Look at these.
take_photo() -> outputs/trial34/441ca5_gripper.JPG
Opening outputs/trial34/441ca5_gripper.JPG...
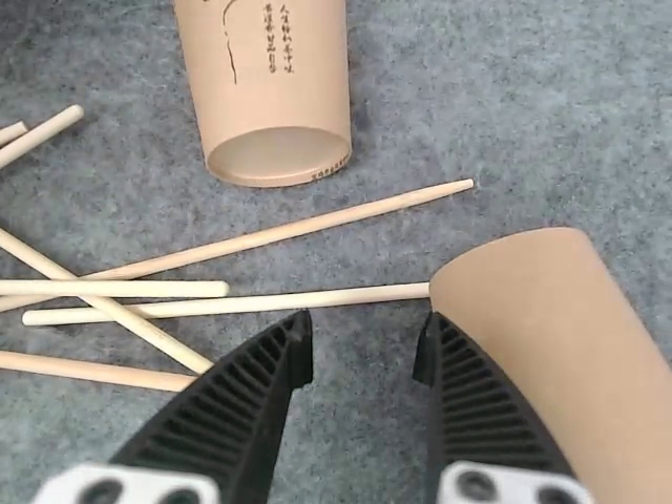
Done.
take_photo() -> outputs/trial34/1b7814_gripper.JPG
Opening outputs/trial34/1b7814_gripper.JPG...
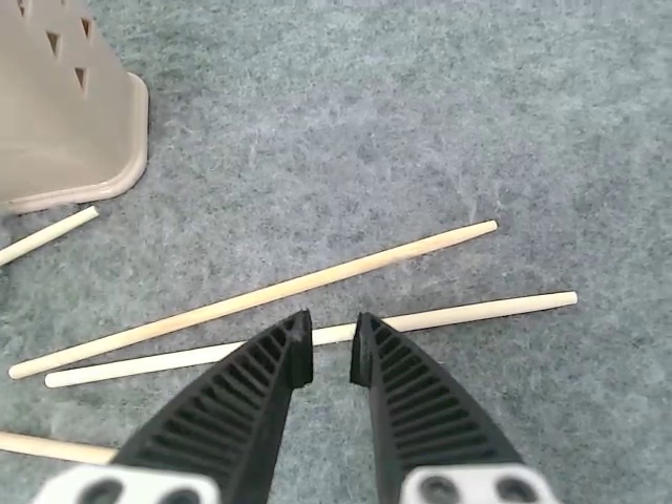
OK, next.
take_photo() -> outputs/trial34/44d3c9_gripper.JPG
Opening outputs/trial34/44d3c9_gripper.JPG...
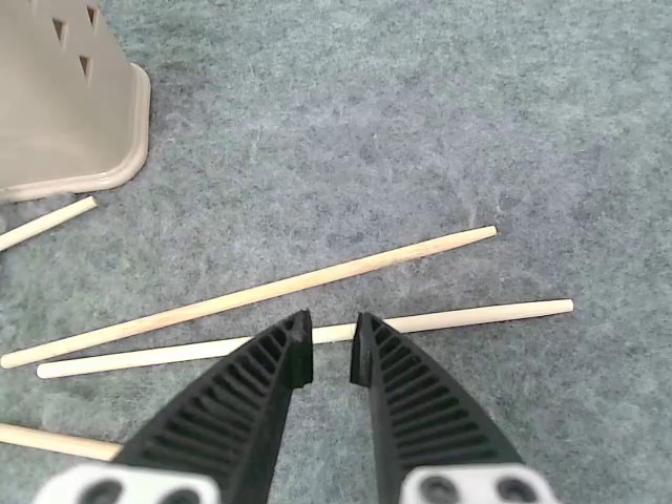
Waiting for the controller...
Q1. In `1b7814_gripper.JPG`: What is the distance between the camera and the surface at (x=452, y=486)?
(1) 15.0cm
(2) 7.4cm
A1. 2

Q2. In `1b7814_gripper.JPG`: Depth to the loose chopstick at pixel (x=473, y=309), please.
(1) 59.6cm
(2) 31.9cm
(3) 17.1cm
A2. 3

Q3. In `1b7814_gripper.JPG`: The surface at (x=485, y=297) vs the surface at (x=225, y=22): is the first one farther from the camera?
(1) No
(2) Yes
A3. 1

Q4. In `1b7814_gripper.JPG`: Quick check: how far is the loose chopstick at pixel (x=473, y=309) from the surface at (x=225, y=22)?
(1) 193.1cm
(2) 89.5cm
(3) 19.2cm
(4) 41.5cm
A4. 3

